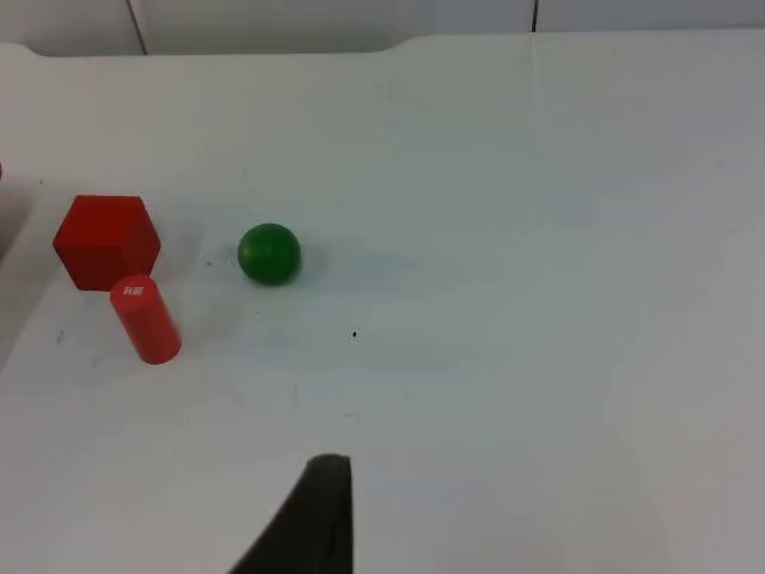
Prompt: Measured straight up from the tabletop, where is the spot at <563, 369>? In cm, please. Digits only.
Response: 0.0

